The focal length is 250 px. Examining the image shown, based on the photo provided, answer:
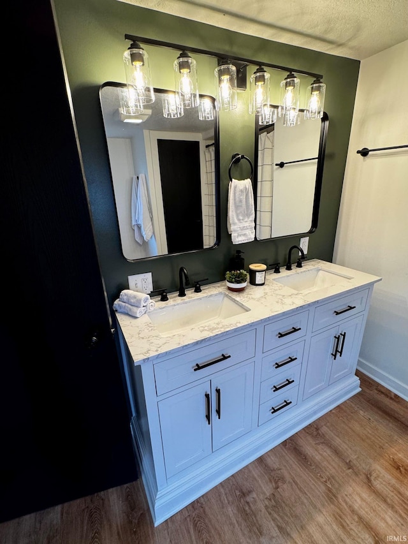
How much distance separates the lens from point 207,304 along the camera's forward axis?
149 centimetres

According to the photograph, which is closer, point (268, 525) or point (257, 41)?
point (268, 525)

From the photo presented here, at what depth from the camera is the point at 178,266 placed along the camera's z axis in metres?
1.54

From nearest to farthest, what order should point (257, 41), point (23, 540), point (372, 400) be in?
point (23, 540), point (257, 41), point (372, 400)

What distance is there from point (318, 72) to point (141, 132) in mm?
1300

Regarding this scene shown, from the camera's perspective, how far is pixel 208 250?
1.61 metres

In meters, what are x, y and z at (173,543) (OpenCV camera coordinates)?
(-0.14, 1.23, 1.13)

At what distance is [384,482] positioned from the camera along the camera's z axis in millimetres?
1350

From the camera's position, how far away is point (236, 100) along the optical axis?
4.38ft

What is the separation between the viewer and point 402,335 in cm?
183

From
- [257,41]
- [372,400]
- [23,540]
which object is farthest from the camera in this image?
[372,400]

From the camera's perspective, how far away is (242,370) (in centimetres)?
127

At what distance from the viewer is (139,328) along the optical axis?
1.16 m

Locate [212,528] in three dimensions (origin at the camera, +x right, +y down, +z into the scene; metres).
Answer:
(0.04, 1.22, 1.18)

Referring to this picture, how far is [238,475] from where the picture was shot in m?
1.40

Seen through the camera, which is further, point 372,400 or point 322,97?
point 372,400

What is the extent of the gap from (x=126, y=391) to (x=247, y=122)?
1.86m

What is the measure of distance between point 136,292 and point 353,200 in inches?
71.6

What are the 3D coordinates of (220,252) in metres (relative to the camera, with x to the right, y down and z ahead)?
(0.11, -0.13, 1.66)

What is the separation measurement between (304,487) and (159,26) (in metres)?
2.46

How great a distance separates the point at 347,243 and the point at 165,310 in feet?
5.41

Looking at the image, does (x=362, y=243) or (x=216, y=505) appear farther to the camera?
(x=362, y=243)

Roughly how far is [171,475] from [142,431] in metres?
0.31
